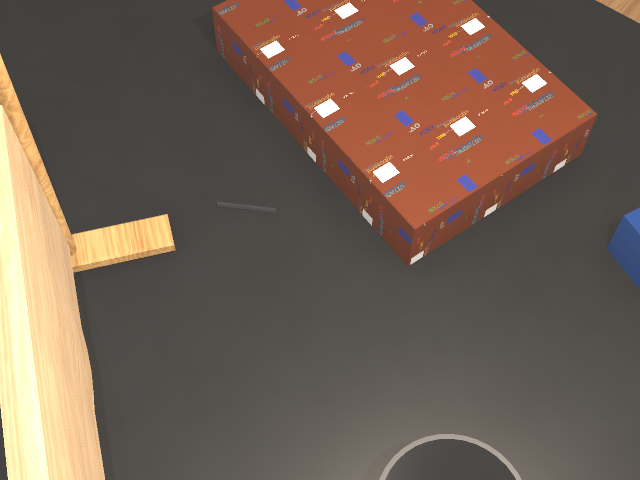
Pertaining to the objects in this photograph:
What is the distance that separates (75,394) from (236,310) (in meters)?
0.23

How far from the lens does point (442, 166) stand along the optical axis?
738mm

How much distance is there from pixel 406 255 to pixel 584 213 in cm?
15.7

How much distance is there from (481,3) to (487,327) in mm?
340

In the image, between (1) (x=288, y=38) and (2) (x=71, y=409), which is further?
(1) (x=288, y=38)

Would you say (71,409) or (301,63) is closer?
(71,409)

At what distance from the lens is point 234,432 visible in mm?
683

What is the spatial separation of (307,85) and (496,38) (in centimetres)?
16.7

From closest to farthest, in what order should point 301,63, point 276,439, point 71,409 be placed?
point 71,409 → point 276,439 → point 301,63

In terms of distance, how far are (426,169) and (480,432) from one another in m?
0.20

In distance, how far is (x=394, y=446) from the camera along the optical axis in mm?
679

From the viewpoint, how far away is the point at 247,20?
815 millimetres

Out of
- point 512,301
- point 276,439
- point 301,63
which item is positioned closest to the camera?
point 276,439

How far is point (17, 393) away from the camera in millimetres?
420

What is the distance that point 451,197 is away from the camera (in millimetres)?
723

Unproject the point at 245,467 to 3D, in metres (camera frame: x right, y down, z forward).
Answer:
(-0.052, 0.158, 0.669)

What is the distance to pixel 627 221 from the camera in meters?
0.72

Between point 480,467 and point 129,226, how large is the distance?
33.8cm

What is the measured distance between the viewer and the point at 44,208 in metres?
0.57

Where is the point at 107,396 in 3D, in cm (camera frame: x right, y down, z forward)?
(-15.4, 11.3, 69.5)

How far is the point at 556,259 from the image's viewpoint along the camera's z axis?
0.76 meters

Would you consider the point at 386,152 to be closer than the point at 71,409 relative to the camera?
No

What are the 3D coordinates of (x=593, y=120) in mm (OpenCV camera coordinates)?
(220, -96, 773)
